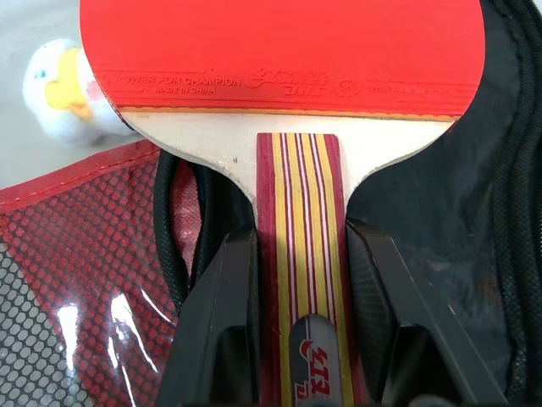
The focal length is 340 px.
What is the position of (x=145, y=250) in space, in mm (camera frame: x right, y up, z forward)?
(-50, -19, 139)

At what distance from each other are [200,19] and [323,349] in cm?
10.6

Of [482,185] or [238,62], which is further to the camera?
[482,185]

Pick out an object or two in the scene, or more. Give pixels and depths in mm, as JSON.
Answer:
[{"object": "table tennis paddle", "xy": [279, 51], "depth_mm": 110}, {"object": "case", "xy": [440, 247], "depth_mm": 140}]

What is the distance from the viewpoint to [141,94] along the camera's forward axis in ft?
0.337

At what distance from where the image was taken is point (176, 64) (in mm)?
106

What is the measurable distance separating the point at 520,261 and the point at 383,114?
0.278 ft

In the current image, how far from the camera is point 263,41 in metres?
0.110

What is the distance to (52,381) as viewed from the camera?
12.5 cm

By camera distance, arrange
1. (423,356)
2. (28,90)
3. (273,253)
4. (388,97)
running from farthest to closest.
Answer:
1. (28,90)
2. (388,97)
3. (273,253)
4. (423,356)

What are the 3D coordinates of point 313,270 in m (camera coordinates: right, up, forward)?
(0.012, -0.016, 0.082)

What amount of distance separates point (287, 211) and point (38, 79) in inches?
6.03

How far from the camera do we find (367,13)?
0.386 feet

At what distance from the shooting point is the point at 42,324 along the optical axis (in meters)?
0.132

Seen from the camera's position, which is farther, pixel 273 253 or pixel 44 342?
pixel 44 342

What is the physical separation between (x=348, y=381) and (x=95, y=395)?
9.6 centimetres

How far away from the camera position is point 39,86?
0.531 feet

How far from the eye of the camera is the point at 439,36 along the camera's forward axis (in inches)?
4.71
